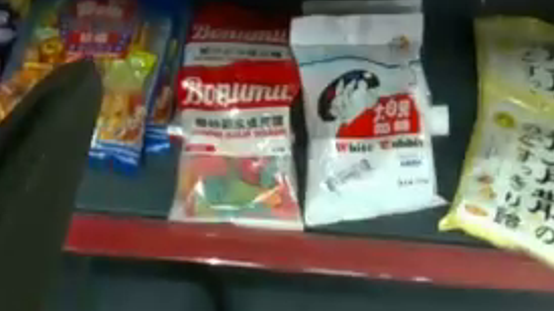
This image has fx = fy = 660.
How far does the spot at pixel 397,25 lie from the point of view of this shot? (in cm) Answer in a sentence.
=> The spot at pixel 397,25 lies at roughly 69.4 cm from the camera.
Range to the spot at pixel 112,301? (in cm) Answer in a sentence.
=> As far as I can tell, the spot at pixel 112,301 is 100.1 cm from the camera.
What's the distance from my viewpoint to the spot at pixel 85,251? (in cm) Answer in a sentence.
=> As far as I can tell, the spot at pixel 85,251 is 65.7 cm from the camera.
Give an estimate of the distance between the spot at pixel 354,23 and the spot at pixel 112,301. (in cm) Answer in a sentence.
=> As the crow flies, the spot at pixel 354,23 to the spot at pixel 112,301 is 56.9 cm.
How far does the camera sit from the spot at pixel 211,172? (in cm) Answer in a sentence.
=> The estimated depth of the spot at pixel 211,172 from the camera is 64.9 cm.
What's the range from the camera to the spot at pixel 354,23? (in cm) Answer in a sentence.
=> The distance from the camera to the spot at pixel 354,23 is 68.8 cm.
